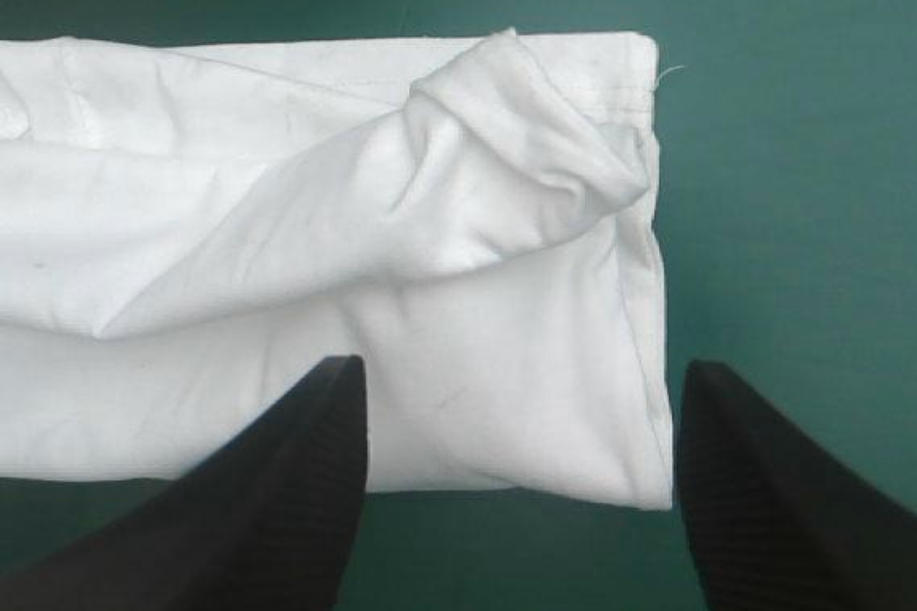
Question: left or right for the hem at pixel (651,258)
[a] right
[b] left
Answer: [a] right

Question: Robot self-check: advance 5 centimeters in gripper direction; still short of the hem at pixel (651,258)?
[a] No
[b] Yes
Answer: [b] Yes

